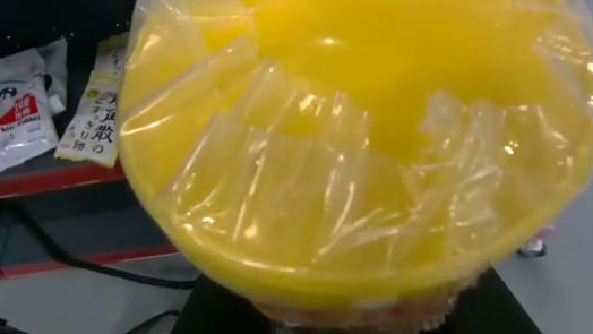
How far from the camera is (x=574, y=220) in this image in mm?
1048

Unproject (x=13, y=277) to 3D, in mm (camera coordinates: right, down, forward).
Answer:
(-844, 331, 1109)

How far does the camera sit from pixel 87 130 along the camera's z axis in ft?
2.224

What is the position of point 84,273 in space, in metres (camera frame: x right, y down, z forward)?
(-0.618, 0.312, 1.083)

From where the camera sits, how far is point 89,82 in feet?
2.400

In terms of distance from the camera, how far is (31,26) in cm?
75.3

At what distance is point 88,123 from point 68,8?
23.7 cm

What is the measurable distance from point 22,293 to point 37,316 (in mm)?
90

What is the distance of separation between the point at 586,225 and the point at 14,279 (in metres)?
1.680

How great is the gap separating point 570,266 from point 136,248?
120.7 cm

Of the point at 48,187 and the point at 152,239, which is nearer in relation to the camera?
the point at 48,187

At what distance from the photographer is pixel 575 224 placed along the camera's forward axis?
3.414 ft

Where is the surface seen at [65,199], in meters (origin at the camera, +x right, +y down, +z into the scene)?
(-0.694, 0.100, 1.122)

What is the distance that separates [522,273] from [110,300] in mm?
1156

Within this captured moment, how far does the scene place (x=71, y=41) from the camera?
0.792m

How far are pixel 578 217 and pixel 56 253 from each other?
1.506m

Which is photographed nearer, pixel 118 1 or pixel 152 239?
pixel 118 1

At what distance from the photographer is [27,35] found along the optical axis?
0.771m

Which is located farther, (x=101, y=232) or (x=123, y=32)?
(x=101, y=232)

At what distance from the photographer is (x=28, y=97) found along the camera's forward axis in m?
0.704

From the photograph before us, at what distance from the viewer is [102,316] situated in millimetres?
1034
